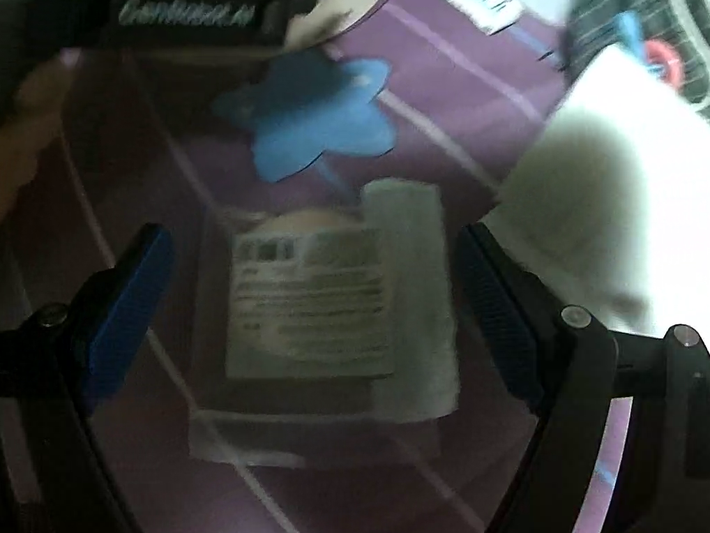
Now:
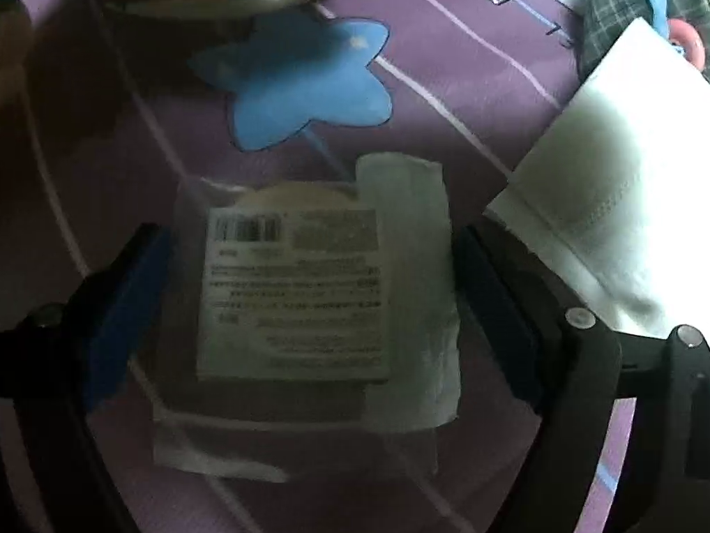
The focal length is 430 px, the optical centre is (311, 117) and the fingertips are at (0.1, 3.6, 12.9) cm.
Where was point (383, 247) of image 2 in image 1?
[385, 261]
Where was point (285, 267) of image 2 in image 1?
[300, 281]
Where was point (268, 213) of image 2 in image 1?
[285, 236]
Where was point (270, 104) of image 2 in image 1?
[286, 140]
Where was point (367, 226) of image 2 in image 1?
[370, 243]
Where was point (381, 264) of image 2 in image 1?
[384, 275]
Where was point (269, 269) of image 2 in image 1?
[287, 284]
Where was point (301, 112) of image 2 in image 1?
[313, 146]
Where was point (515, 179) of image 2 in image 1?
[501, 198]
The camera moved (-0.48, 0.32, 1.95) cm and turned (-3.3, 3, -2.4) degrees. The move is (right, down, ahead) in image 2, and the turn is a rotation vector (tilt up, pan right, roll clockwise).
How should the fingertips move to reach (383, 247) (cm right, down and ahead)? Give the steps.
Same point in image 1: (385, 261)
Lens distortion: small
Corrected for the turn = (385, 261) rotated by (3.3, -3, 2.4) degrees = (356, 235)
Shift in x = 356 - 383 = -27 px
Pixels from centre = 356 - 311 = 45 px
Depth = (focal length * move right - pixels from centre * move ahead) / shift = (430 * (-0.48) - 45 * 1.95) / (-27) = (-206.4 - 87.75) / (-27) = -294.15 / (-27) = 10.9 cm
Right of the camera = (x - centre x) * depth / focal length = (383 - 311) * 10.9 / 430 = 1.8 cm
Down from the camera = (y - centre y) * depth / focal length = (247 - 117) * 10.9 / 430 = 3.3 cm
Offset = (right, down, depth) - fingertips = (1.8, 3.3, 10.9) - (0.1, 3.6, 12.9) = (1.7, -0.3, -2.0) cm
Between the fingers? yes
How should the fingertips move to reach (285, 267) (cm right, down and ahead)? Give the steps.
Same point in image 1: (300, 281)
Lens distortion: too large to triangulate
Estimated depth ~ 11.0 cm
Right of the camera ~ -0.7 cm
Down from the camera ~ 4.0 cm
Offset = (right, down, depth) - fingertips = (-0.7, 4.0, 11.0) - (0.1, 3.6, 12.9) = (-0.8, 0.4, -1.9) cm
Between the fingers? yes
